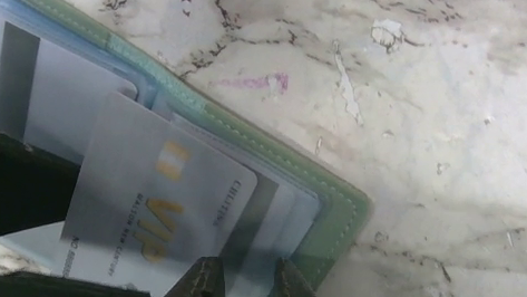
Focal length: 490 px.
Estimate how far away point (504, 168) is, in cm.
12.2
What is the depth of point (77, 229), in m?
0.172
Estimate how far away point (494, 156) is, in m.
0.122
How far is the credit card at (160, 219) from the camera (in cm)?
16.5
